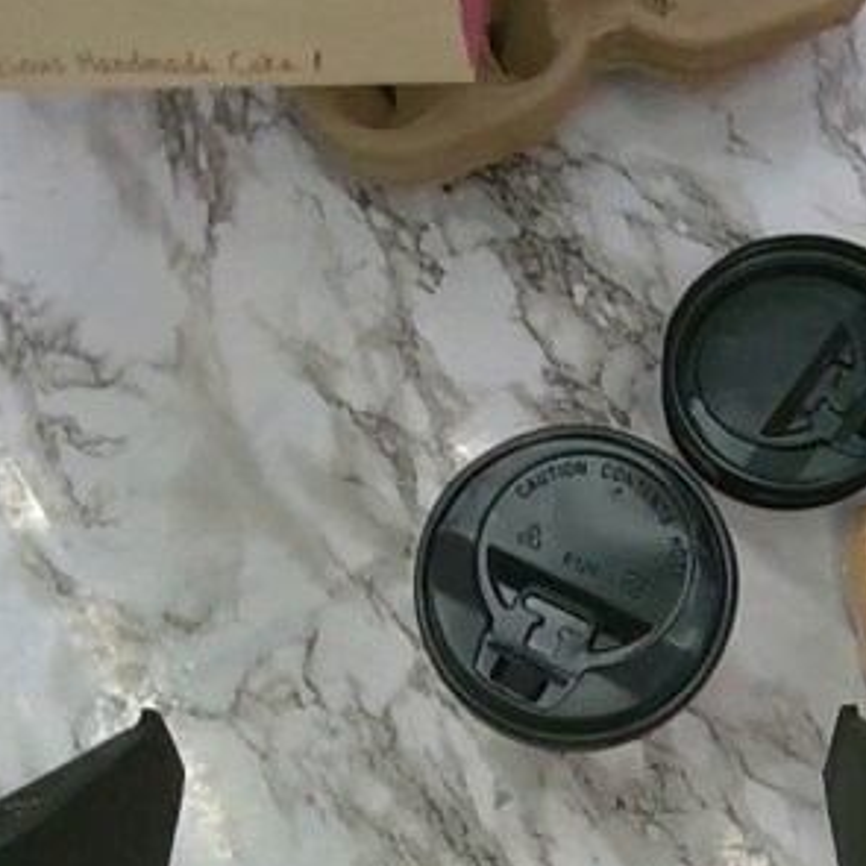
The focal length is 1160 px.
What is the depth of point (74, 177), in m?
0.461
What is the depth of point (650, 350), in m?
0.441
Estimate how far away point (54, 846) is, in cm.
11.2
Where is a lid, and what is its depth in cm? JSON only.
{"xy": [802, 341], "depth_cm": 40.5}
